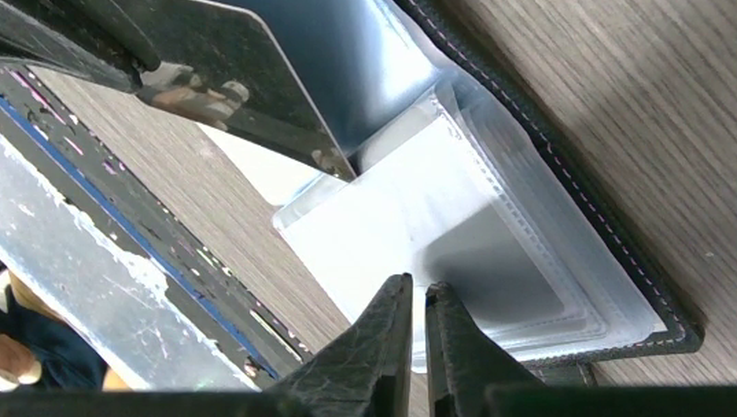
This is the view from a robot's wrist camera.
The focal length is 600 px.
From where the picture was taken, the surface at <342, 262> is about 17 centimeters away.
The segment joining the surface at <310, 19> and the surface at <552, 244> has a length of 7 centimeters.
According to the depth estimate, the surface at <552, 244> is 12 centimeters from the camera.
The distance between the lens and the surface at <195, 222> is 28 centimeters.
